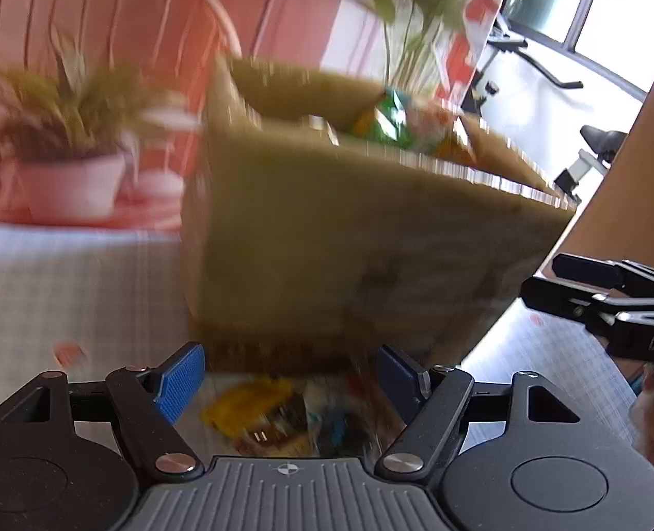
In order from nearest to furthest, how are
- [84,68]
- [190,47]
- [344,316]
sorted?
[344,316], [84,68], [190,47]

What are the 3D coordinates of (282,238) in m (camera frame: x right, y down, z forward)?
(-0.025, -0.015, 0.218)

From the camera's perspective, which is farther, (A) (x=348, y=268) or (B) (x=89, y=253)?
(B) (x=89, y=253)

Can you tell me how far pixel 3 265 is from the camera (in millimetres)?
292

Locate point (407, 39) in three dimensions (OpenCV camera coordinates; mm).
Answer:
(137, -360, 534)

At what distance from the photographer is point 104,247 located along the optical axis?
36.7cm

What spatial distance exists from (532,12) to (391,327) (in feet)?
6.144

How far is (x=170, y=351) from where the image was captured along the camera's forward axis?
306 mm

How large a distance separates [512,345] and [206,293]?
417mm

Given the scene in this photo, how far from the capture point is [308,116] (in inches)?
14.43

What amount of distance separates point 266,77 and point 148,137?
0.182m

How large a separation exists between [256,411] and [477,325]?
0.707 ft

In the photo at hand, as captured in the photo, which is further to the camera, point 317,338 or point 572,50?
point 572,50

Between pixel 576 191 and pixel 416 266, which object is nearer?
pixel 416 266

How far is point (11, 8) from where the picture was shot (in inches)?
8.09

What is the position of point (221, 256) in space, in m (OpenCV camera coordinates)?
(-0.061, -0.005, 0.218)

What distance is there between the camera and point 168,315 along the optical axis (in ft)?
1.094

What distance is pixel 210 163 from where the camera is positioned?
19.5 cm

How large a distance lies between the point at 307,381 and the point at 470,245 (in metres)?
0.180

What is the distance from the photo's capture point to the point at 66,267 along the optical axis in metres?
0.326

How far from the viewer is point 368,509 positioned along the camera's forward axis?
0.051 metres

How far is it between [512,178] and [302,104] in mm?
219

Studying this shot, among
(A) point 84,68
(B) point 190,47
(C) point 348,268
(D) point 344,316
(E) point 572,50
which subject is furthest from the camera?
(E) point 572,50
